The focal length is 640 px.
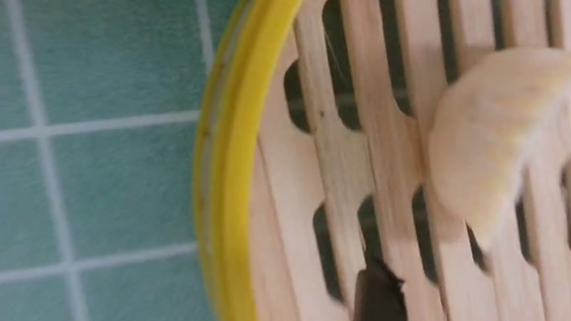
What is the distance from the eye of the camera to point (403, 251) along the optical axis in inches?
6.33

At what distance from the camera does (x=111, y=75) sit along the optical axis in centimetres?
16.7

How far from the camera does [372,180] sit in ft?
0.51

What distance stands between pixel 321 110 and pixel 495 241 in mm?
59

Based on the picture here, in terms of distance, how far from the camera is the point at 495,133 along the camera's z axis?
0.493ft

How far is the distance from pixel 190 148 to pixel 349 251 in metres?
0.05

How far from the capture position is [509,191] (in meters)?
0.15

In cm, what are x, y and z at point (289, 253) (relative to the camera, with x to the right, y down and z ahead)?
(0.1, 2.2, 15.0)

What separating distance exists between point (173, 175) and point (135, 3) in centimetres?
4.6

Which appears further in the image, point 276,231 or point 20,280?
point 20,280

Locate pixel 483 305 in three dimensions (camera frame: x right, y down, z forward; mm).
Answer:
(51, 38, 167)

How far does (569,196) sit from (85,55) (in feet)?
0.43

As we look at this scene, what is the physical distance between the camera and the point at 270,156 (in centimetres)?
14.6

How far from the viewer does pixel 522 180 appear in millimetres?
168

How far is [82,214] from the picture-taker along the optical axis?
0.564ft

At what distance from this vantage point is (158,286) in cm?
18.0

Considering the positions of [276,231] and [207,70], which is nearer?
[276,231]

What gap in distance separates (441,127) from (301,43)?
41mm

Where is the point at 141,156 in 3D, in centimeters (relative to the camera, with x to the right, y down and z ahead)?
(-3.9, -0.1, 17.2)

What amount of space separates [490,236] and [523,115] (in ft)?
0.10

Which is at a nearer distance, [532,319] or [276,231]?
[276,231]
